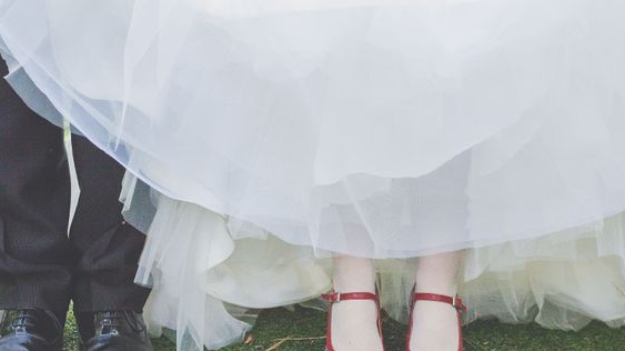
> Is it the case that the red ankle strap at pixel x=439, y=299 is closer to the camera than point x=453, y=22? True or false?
False.
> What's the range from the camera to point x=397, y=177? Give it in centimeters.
173.7 cm.
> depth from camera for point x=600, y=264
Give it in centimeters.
202.2 cm.
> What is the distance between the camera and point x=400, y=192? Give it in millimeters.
1778 mm.
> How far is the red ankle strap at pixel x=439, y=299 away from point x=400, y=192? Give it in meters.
0.245 m.
